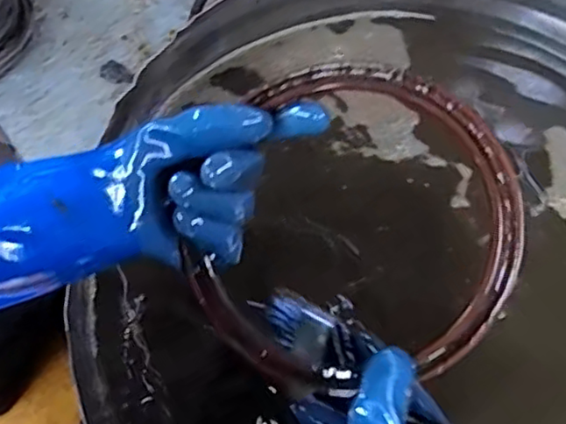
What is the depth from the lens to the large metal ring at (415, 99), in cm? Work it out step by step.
Edges: (184, 248), (524, 248)
Real size parallel to the image plane ≈ 20.2 cm
Apparent size = 524 − 184 = 340 px
Focal length ≈ 640 px
Distance = focal length × real size ÷ apparent size = 640 × 20.2 ÷ 340 = 38.0 cm
